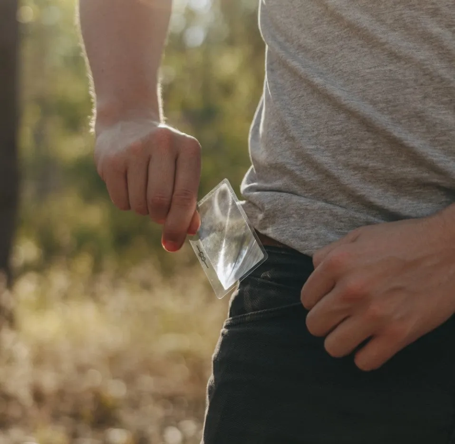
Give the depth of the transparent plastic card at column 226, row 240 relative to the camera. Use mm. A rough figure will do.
That's 736mm.
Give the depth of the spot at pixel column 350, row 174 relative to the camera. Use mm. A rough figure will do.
That's 701mm.
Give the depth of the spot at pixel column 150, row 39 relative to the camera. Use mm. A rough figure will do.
That's 805mm.
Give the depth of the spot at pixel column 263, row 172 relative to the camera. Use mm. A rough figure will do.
That's 755mm.
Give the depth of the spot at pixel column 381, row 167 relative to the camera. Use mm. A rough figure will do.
That's 690mm.
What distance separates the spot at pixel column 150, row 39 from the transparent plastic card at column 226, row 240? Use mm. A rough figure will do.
roughly 195mm
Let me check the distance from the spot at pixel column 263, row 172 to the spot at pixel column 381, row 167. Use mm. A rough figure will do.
Approximately 107mm.
